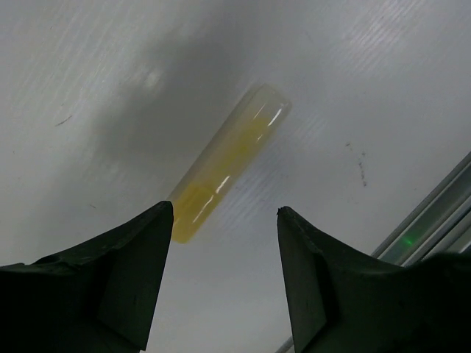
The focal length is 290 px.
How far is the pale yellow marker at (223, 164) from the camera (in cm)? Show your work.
Physical size ≈ 2.9 cm
Edge pixels: (204, 150), (238, 176)
Apparent size = √((238 - 204)² + (176 - 150)²) = 43 px
Depth = focal length × physical size / apparent size = 290 × 2.9 / 43 = 19.6 cm
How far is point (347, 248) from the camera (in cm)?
9.0
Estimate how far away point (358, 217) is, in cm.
22.7
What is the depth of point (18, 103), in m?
0.159
